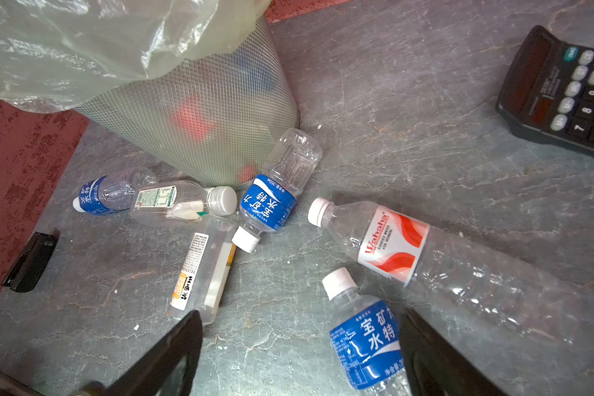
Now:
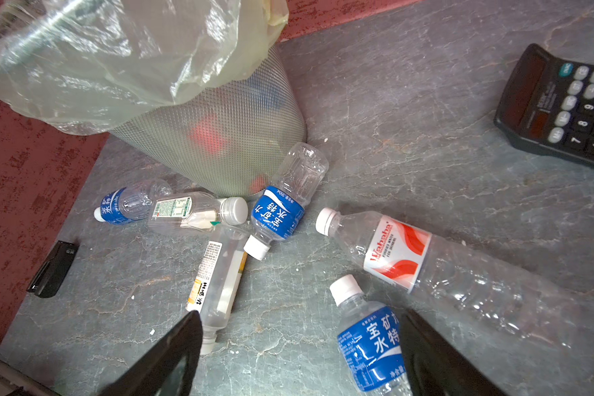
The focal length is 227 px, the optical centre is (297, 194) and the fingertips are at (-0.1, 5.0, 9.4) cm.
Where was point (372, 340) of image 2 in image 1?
[366, 336]
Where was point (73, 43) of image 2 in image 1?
out of view
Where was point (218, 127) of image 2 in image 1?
[203, 108]
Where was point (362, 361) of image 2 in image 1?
[356, 359]
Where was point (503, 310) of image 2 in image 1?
[503, 304]
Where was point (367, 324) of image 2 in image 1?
[361, 320]
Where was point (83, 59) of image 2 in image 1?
[31, 17]
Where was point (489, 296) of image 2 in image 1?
[489, 290]
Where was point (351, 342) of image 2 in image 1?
[344, 338]
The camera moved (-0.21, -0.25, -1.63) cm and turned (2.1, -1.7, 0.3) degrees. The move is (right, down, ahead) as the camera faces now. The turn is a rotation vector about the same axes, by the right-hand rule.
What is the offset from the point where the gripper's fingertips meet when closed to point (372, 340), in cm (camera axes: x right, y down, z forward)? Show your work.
Same point in image 1: (366, 336)
Lens distortion: small
Without the rotation = (366, 336) rotated by (-2.1, 1.7, -0.3) degrees = (376, 349)
Parallax in y = 349 − 340 = 9 px, too small to triangulate
Depth by eye ≈ 20.1 cm
Right of the camera ≈ 6.6 cm
Down from the camera ≈ 12.2 cm
From the fingertips = (right, down, depth) − fingertips = (6.6, 12.2, 20.1) − (-0.1, 5.0, 9.4) = (6.7, 7.2, 10.7) cm
Between the fingers? no
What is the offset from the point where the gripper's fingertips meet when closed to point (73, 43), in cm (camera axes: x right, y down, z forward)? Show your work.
Same point in image 1: out of view, so can't triangulate
Depth by eye ≈ 13.6 cm
Right of the camera ≈ -13.5 cm
Down from the camera ≈ -8.5 cm
From the fingertips = (right, down, depth) − fingertips = (-13.5, -8.5, 13.6) − (-0.1, 5.0, 9.4) = (-13.4, -13.5, 4.2) cm
Between the fingers? no
